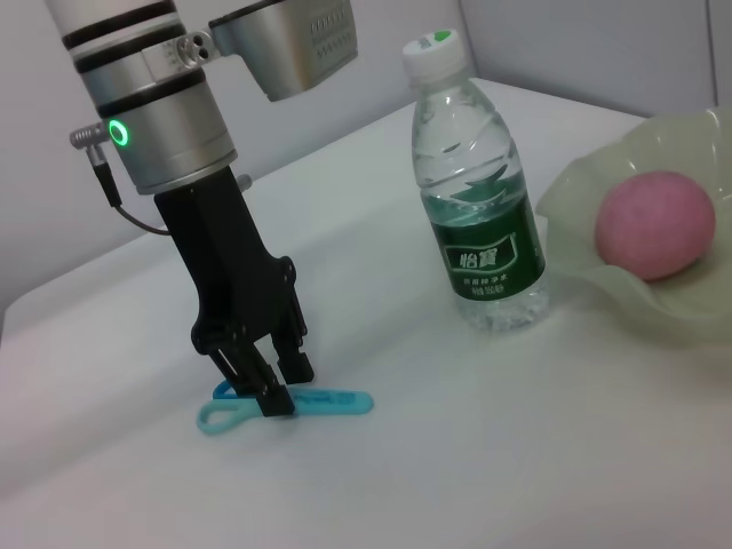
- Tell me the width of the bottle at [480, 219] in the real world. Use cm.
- 5.8 centimetres
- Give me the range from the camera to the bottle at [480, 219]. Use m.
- 0.376 metres
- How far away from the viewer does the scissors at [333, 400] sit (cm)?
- 41.9 centimetres
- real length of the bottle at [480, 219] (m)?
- 0.174 metres
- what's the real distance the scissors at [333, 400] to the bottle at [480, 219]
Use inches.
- 5.6 inches
